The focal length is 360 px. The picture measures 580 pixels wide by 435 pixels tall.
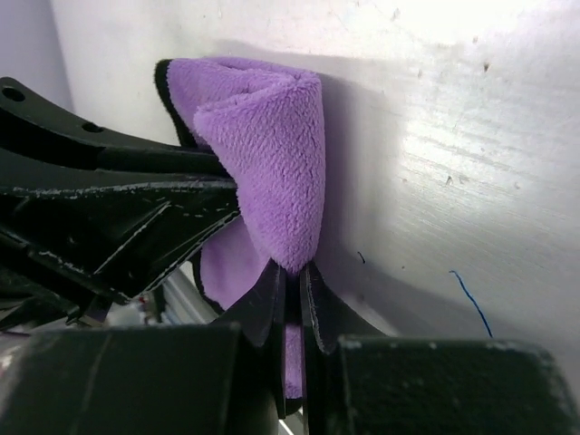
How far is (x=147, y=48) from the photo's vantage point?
26.3 centimetres

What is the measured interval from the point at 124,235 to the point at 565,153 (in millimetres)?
153

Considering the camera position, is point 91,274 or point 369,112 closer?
point 369,112

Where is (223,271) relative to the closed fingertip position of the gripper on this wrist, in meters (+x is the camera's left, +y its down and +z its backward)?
(0.034, 0.005, -0.020)

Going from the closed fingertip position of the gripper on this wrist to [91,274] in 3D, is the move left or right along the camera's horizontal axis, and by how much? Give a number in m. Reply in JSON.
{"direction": "left", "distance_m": 0.088}

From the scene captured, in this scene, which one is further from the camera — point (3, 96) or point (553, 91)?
point (3, 96)

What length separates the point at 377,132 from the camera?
12.0cm

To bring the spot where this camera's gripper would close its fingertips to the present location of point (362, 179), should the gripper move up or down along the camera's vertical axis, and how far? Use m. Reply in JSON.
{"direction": "up", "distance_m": 0.034}

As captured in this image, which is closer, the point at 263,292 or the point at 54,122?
the point at 263,292

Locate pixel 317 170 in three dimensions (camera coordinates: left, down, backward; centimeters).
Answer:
(-0.7, -1.7, -11.7)

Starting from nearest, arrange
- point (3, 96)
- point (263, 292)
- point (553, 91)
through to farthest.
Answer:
point (553, 91), point (263, 292), point (3, 96)

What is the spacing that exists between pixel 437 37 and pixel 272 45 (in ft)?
0.254

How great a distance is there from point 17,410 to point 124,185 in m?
0.122

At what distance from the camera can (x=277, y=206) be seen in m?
0.119

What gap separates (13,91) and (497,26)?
0.629 feet

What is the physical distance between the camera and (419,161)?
110 millimetres

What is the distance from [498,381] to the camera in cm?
3.1

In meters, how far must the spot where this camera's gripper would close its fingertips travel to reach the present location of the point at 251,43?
0.103

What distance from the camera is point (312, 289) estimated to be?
0.344ft

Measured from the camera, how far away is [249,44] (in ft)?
0.534

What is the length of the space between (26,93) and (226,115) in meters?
0.116

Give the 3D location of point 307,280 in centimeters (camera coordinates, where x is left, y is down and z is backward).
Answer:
(-0.3, 1.8, -11.3)

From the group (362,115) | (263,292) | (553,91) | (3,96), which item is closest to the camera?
(553,91)

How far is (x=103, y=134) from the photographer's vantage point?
166 mm

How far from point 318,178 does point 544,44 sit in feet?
0.220

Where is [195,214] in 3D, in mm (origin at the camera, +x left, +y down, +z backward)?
(43, -4, -149)

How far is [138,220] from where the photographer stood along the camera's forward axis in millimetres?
147
